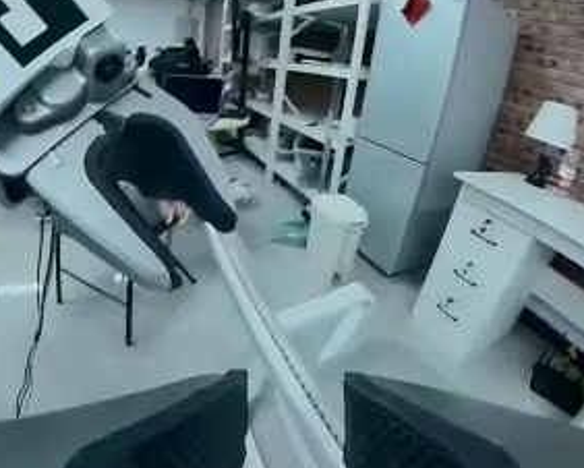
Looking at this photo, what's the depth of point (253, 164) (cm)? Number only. 315.9
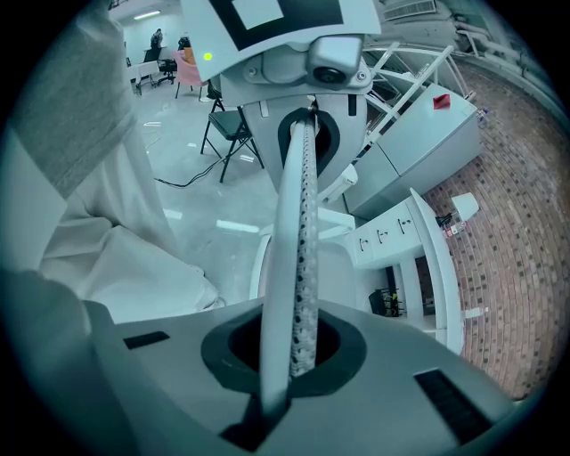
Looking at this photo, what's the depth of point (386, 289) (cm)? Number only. 119.0
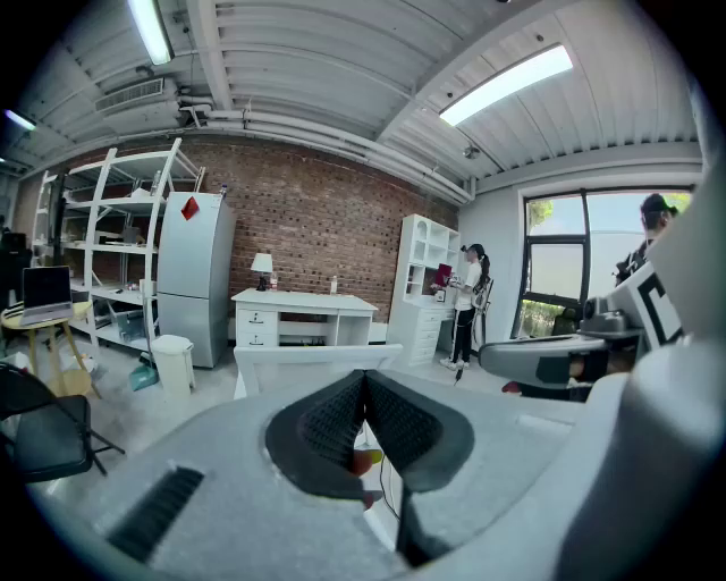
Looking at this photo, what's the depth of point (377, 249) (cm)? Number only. 228.3
